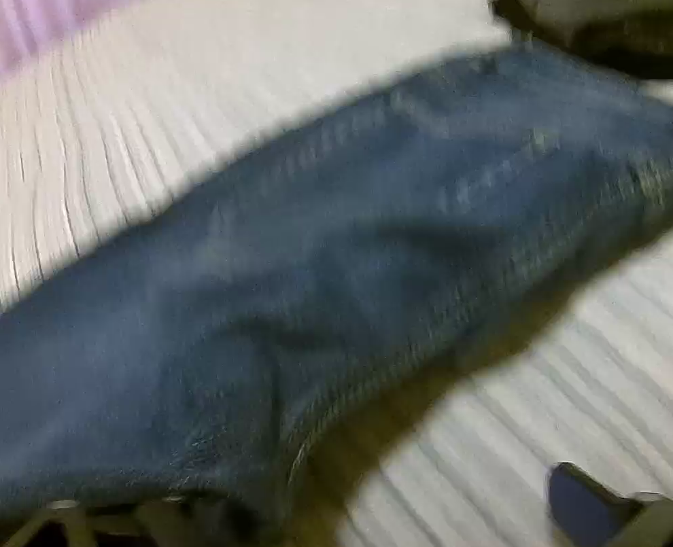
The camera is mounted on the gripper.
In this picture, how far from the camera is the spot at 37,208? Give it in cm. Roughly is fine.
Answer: 40 centimetres.
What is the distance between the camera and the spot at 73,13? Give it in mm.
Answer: 1307 millimetres.
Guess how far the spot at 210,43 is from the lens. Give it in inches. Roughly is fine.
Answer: 24 inches.
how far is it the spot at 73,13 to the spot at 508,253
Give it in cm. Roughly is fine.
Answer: 169 centimetres.
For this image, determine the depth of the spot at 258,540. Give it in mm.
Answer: 144 millimetres.
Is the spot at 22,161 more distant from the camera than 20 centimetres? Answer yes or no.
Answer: Yes.
